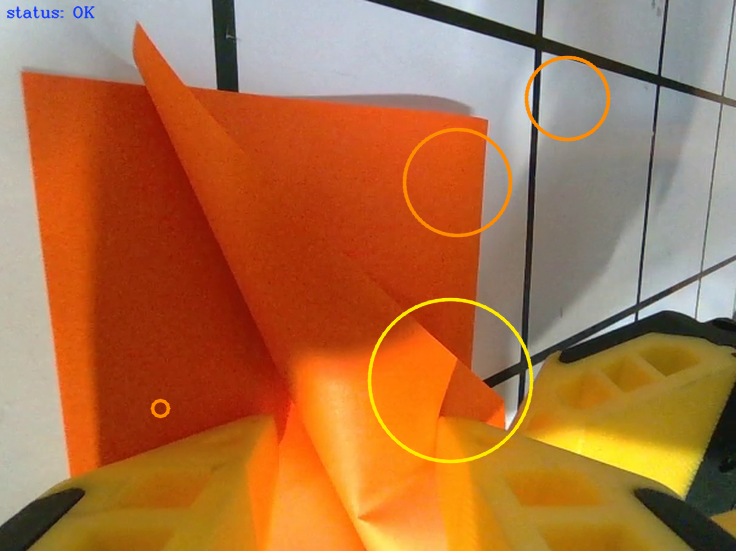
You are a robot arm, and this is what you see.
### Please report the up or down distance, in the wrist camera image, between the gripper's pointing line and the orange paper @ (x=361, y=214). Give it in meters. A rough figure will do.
0.04 m up

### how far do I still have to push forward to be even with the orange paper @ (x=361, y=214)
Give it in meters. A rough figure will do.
0.03 m

